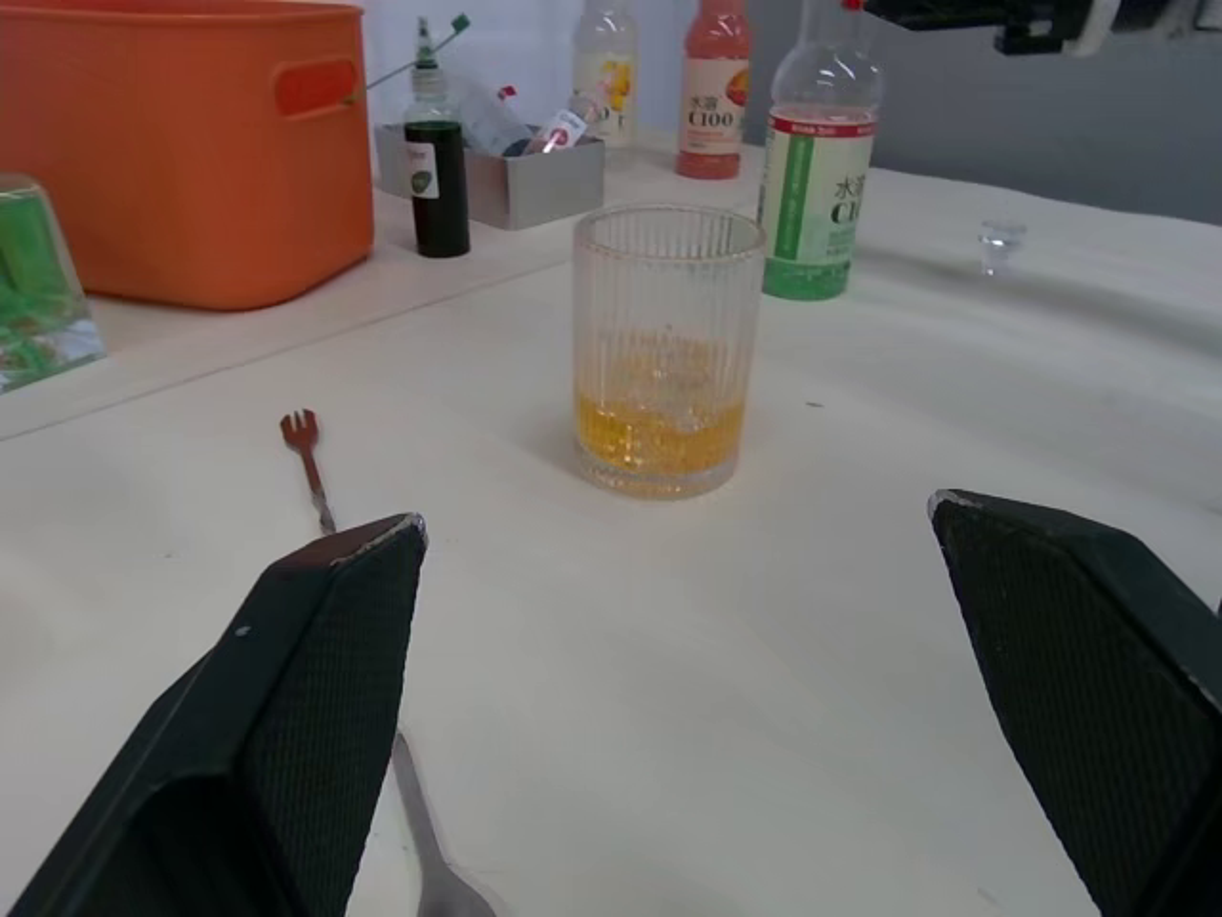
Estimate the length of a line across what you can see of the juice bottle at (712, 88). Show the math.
Real size ≈ 6.0 cm
Edge pixels: (684, 87), (747, 91)
Size in pixels = √((747 − 684)² + (91 − 87)²) = 63 px
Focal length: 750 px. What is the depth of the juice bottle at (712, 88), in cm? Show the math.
Depth = focal length × real size ÷ size in pixels = 750 × 6.0 ÷ 63 = 71.4 cm
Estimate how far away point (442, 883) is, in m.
0.16
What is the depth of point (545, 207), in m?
0.58
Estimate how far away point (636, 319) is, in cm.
25.5
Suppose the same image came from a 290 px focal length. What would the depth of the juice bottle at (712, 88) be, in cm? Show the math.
Depth = focal length × real size ÷ size in pixels = 290 × 6.0 ÷ 63 = 27.6 cm
